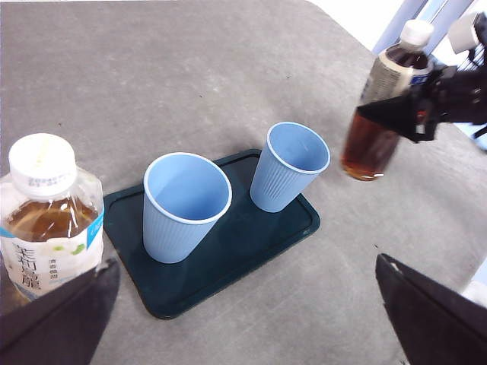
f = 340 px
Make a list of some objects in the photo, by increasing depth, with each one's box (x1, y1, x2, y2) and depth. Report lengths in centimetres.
blue plastic cup: [143, 153, 232, 263], 38.1 cm
black tray: [104, 150, 320, 319], 44.8 cm
blue plastic cup: [250, 122, 330, 213], 47.1 cm

